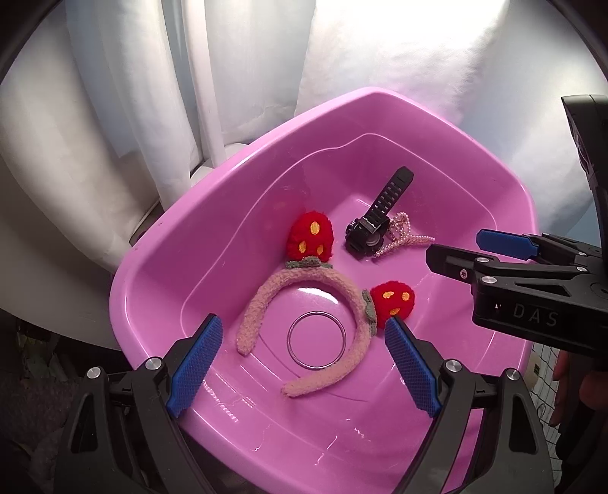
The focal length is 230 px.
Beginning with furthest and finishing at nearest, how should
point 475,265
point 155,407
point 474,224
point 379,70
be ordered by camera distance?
point 474,224 → point 379,70 → point 475,265 → point 155,407

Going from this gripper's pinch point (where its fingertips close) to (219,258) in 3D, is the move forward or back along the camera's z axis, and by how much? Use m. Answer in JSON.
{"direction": "forward", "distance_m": 0.049}

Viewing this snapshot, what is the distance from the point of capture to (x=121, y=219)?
11.19 inches

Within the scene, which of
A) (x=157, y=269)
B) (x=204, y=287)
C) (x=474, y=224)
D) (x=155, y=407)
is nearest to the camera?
(x=155, y=407)

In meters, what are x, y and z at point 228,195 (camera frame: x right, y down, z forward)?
(-0.051, -0.040, 0.149)

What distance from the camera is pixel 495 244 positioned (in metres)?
0.143

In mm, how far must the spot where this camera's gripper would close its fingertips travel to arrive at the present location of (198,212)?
89

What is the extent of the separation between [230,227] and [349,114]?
0.555ft

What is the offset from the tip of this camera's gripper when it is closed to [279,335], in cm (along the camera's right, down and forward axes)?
(-2.9, 6.3, 14.1)

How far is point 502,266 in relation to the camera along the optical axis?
8.5 centimetres

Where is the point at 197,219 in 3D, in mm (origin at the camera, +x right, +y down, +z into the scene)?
(-66, -22, 134)

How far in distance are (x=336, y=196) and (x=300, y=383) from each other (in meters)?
0.248

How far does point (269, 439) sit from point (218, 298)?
0.446 feet

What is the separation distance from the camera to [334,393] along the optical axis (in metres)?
0.243

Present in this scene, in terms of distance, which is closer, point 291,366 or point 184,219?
point 184,219

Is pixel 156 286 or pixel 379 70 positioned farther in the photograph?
pixel 379 70

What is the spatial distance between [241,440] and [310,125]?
22.2 cm

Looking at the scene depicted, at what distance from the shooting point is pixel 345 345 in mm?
269

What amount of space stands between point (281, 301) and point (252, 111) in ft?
1.038

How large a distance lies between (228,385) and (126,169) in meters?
0.331

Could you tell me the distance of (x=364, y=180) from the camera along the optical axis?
13.29 inches

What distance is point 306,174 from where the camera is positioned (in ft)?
0.730

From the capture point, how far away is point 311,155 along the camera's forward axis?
21.0cm

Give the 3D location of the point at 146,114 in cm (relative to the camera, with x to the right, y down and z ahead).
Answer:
(-17.0, -15.2, 17.7)

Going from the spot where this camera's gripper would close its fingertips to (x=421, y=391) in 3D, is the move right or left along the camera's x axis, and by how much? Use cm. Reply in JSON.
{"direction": "right", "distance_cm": 4.4}

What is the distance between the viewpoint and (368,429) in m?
0.213

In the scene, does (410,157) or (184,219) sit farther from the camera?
(410,157)
